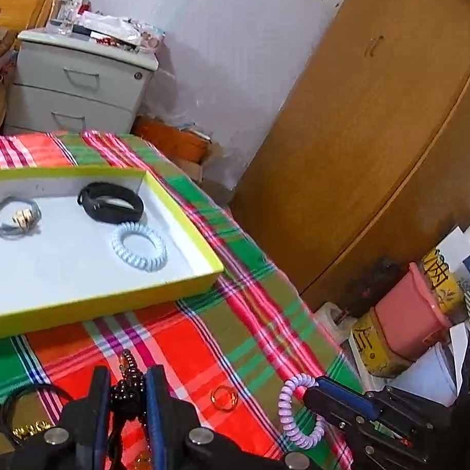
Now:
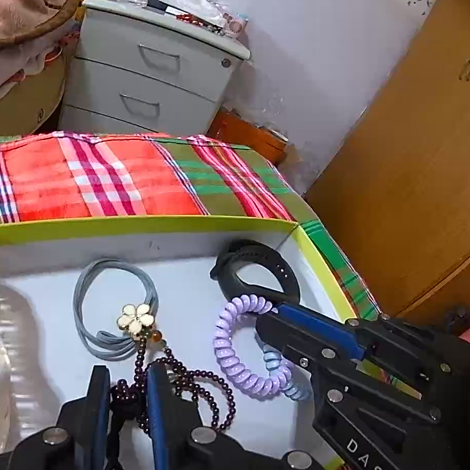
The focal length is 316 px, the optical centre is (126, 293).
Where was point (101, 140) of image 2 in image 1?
[16, 137]
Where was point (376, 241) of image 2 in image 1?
[297, 214]
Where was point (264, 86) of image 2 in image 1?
[186, 93]
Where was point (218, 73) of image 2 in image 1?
[132, 86]
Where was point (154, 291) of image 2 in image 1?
[38, 209]
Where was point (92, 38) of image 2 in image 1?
[26, 66]
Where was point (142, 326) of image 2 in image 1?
[25, 219]
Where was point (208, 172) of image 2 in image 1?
[88, 150]
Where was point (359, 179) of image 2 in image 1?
[279, 164]
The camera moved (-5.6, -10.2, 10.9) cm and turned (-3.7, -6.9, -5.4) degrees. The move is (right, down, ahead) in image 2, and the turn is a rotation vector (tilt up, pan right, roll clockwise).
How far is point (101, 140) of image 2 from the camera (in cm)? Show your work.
Same point in image 1: (16, 137)
Lens distortion: too large to triangulate
Estimated depth ~ 23.3 cm
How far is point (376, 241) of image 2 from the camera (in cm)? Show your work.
Same point in image 1: (297, 214)
Lens distortion: too large to triangulate
Estimated depth ~ 72.4 cm
